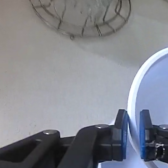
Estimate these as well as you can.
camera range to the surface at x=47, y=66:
30.7 cm
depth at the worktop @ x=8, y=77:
28.9 cm
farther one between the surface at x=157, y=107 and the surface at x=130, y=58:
the surface at x=130, y=58
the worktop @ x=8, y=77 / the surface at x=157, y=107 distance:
18.6 cm
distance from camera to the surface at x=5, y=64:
29.4 cm
